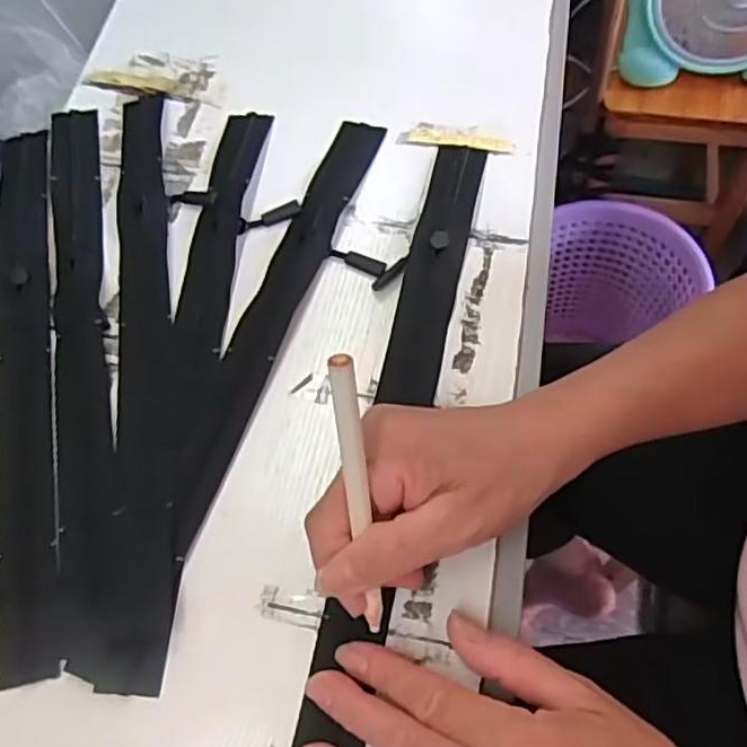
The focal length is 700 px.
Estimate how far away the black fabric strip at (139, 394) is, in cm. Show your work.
Opposite edges: (158, 95), (135, 697)
Real size ≈ 33.5 cm
Apparent size = √((158 - 135)² + (697 - 95)²) = 602 px
Distance from the camera = focal length · real size / apparent size = 700 · 33.5 / 602 = 39.0 cm
